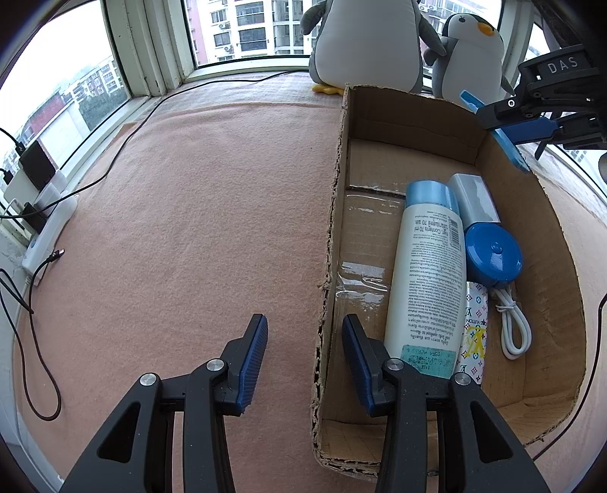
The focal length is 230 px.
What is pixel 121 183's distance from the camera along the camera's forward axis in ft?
0.667

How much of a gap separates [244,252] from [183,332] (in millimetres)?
69

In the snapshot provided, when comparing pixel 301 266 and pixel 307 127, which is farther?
pixel 307 127

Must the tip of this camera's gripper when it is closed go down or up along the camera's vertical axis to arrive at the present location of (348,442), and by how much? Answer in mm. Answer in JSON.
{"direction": "down", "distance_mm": 54}

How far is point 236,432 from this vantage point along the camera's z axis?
0.103m

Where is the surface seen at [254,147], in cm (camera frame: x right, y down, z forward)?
(-5.1, -11.3, 21.5)

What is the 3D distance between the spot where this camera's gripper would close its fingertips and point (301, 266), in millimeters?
37

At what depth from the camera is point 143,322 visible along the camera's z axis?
13.2cm

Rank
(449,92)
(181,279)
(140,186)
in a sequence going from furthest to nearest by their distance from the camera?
1. (449,92)
2. (140,186)
3. (181,279)

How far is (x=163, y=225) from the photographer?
0.171 meters

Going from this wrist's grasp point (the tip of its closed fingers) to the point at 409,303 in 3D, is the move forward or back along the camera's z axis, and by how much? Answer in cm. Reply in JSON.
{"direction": "back", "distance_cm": 2.3}

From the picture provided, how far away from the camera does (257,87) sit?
31.2 centimetres

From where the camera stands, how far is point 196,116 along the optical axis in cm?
26.3

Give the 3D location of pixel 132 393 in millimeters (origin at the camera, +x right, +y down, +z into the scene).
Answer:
(-60, 47, 55)

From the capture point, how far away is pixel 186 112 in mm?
272

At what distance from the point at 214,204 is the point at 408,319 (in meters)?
0.164

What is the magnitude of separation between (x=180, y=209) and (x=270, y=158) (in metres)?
0.095

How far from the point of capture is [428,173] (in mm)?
190

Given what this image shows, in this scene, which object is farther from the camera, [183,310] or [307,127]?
[307,127]

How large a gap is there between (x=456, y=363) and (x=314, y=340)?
8.6 cm

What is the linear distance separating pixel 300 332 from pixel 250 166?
0.152m

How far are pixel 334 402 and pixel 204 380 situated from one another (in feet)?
0.246

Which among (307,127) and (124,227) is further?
(307,127)

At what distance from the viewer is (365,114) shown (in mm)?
190

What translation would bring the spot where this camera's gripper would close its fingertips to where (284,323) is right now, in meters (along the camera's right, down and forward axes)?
(-0.012, 0.004, 0.004)

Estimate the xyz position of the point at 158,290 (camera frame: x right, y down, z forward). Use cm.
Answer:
(-10.5, 2.3, 14.4)

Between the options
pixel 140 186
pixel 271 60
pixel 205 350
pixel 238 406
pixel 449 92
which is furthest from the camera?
pixel 271 60
